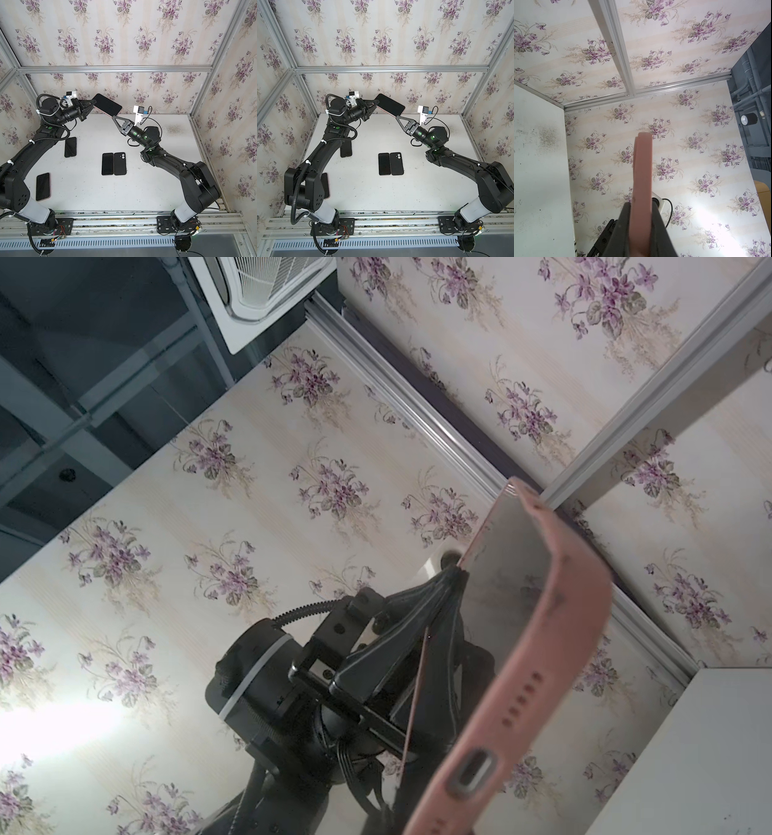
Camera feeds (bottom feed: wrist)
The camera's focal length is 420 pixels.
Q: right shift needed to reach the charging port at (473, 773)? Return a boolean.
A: True
